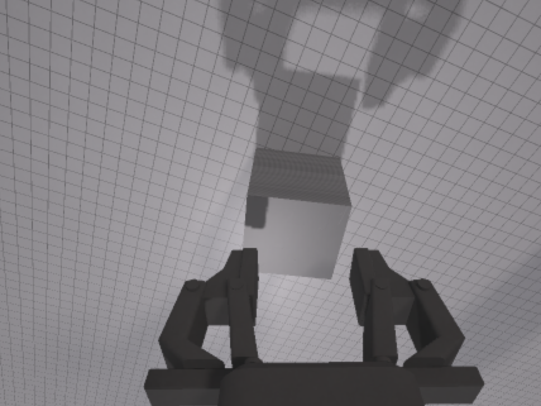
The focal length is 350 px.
* **the spot at (60, 323) depth value:** 274 millimetres
* **nearer of the spot at (458, 257) and the cube seen at (296, 213):** the cube seen at (296, 213)
* **depth of the spot at (63, 185):** 202 millimetres
* **the spot at (449, 25) depth from viewpoint:** 145 millimetres
* **nearest to cam (the spot at (72, 276)|the spot at (51, 19)):** the spot at (51, 19)
* **3D distance between the spot at (72, 276) and the cube seen at (296, 213):** 176 millimetres
* **Euclidean distance the spot at (458, 257) to the spot at (58, 238):** 249 millimetres
